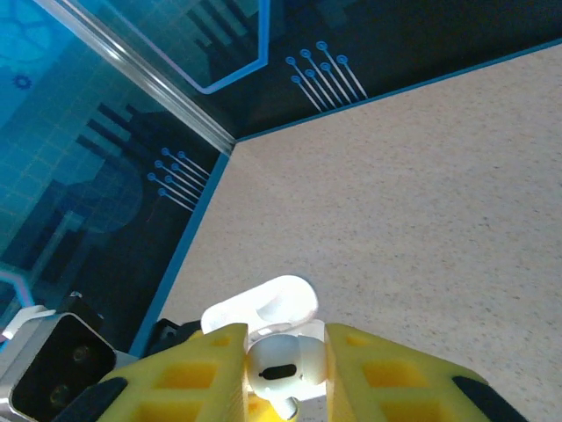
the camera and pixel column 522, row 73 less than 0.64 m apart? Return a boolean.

true

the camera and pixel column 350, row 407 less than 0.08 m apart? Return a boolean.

true

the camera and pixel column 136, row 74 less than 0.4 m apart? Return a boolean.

false

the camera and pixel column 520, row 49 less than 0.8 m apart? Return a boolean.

true

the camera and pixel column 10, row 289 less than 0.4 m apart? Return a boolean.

false

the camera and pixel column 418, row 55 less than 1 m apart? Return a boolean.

true

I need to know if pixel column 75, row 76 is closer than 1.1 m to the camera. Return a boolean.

true

